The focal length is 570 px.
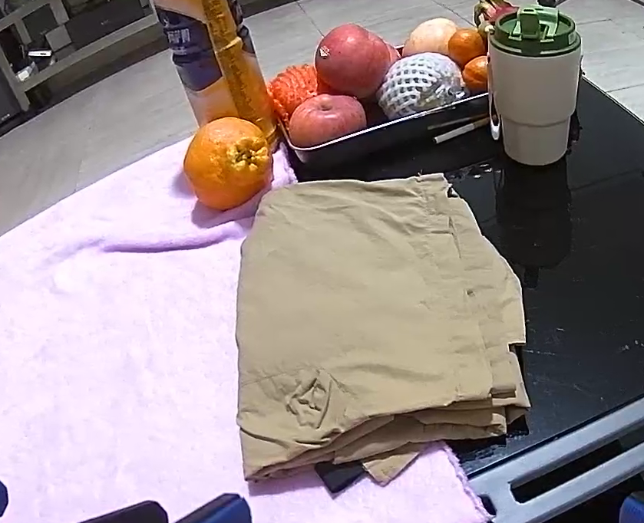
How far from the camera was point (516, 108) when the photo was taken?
50.2 cm

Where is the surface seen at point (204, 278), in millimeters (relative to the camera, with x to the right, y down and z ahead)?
(-111, 14, 534)

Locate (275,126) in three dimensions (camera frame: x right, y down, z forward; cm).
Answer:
(-5.6, -15.1, 63.3)

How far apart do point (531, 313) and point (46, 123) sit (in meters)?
2.299

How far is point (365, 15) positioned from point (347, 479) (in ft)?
6.416

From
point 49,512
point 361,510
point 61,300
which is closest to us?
point 361,510

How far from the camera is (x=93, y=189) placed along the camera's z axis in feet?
2.407

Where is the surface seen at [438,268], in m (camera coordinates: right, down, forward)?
(0.089, 0.005, 0.433)

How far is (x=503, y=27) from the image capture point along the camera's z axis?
0.462 meters

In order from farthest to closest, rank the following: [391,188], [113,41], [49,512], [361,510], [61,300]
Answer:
[113,41], [61,300], [391,188], [49,512], [361,510]

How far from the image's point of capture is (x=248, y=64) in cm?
61.0

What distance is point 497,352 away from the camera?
14.34 inches

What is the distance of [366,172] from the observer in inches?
23.22

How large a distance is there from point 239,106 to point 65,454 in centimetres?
39.1

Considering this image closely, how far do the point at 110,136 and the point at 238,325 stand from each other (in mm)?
1605

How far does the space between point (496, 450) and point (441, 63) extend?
40.9 cm

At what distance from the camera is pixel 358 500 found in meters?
0.338

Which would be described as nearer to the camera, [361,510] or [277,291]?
[361,510]

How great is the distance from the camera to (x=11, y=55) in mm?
2134

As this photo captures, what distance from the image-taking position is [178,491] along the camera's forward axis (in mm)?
381

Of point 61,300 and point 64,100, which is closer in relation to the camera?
point 61,300

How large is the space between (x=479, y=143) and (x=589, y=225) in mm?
167

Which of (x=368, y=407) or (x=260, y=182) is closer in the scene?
(x=368, y=407)
